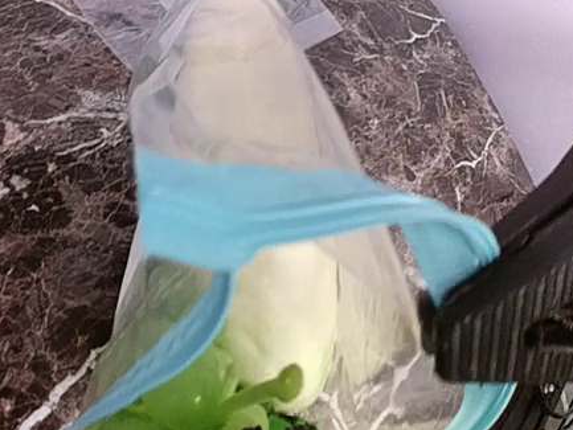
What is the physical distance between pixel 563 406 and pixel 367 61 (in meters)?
0.456

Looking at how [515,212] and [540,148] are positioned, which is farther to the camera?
[540,148]

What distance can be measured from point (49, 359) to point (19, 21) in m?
0.200

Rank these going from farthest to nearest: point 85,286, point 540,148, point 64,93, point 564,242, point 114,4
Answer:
point 540,148
point 114,4
point 64,93
point 85,286
point 564,242

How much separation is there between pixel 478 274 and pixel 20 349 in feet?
0.658

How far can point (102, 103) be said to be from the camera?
0.815 feet

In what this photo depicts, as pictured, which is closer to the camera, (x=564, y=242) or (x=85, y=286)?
(x=564, y=242)

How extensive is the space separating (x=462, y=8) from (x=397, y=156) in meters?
0.401

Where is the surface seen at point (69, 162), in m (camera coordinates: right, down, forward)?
(-0.118, -0.028, 0.226)

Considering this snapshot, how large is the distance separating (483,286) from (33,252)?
0.207 m

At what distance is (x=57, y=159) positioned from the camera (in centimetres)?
22.3

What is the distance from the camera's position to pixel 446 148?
0.458m

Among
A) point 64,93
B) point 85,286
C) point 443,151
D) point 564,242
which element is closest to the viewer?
point 564,242

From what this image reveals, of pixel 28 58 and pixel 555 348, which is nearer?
pixel 555 348

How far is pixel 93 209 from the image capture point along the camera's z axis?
227mm

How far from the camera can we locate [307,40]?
1.234ft

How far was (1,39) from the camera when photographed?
8.64 inches

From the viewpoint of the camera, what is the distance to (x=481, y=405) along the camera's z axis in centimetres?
8.8

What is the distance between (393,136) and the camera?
0.406m

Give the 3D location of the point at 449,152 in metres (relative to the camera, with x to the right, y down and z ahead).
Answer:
(0.173, -0.065, 0.459)

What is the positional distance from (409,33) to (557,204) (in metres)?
0.500

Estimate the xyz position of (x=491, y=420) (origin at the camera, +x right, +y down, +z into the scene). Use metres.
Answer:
(0.047, 0.046, 0.089)

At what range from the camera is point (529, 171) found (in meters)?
0.643
